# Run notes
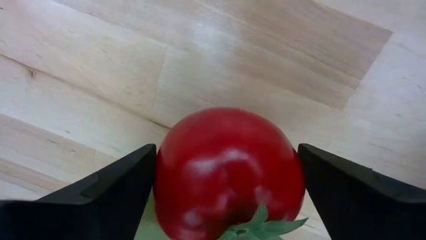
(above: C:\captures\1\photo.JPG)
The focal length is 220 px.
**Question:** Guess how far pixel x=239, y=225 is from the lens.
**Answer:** 7.3 cm

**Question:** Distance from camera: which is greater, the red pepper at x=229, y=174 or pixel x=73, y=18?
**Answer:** pixel x=73, y=18

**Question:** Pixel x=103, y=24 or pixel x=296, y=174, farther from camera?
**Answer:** pixel x=103, y=24

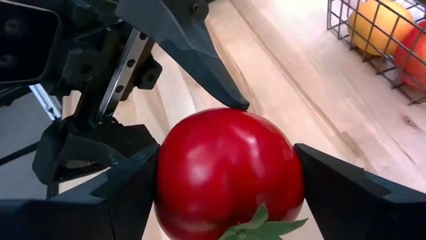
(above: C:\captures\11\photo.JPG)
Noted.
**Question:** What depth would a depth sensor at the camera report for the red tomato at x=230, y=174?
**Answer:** 7.6 cm

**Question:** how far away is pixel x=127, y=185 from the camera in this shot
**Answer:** 7.0 cm

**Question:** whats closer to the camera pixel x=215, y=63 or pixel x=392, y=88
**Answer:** pixel x=215, y=63

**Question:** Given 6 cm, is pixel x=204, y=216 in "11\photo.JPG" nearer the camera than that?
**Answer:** no

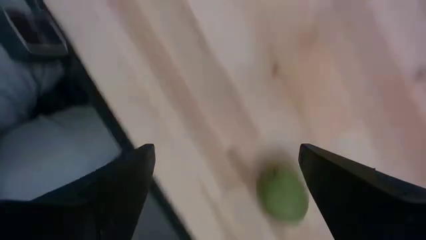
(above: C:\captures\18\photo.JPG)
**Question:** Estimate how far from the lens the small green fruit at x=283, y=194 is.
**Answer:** 19.8 cm

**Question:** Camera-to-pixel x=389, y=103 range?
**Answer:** 19.3 cm

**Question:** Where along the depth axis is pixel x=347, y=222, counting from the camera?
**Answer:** 7.6 cm

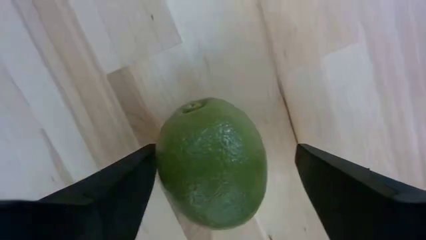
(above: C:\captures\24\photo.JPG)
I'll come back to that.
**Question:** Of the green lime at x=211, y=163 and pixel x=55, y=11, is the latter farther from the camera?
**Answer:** yes

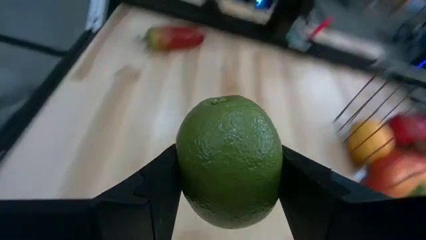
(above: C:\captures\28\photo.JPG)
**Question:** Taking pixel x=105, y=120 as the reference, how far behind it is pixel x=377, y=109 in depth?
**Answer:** 19.0 cm

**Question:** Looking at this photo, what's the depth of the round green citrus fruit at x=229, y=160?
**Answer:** 7.5 cm

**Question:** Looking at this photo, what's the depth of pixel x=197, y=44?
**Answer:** 43.5 cm

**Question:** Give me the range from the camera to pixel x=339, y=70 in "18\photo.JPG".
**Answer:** 19.6 cm

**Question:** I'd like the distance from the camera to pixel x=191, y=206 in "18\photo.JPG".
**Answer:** 26.9 cm

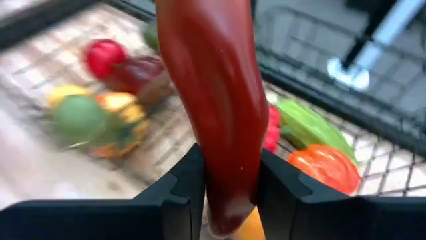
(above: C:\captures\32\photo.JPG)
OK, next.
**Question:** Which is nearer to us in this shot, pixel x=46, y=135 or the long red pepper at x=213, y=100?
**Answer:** the long red pepper at x=213, y=100

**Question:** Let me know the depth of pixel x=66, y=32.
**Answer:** 47.0 cm

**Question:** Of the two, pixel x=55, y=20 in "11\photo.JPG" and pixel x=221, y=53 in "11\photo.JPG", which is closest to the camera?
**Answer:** pixel x=55, y=20 in "11\photo.JPG"

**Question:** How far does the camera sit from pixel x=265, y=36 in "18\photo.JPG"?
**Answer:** 20.3 cm

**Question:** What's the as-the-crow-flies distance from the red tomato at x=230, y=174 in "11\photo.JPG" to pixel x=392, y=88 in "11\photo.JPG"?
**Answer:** 28.1 cm

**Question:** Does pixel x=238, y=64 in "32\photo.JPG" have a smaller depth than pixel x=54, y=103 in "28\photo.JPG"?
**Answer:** yes

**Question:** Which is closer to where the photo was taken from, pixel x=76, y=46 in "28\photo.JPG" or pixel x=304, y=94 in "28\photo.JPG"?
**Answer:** pixel x=76, y=46 in "28\photo.JPG"

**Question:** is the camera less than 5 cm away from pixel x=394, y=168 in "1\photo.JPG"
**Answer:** no

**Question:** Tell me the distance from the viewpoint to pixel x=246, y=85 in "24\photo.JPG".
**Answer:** 11.6 cm

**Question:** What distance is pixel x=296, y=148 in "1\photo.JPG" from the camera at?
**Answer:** 13.3 cm

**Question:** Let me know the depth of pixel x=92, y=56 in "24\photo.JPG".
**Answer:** 11.2 cm

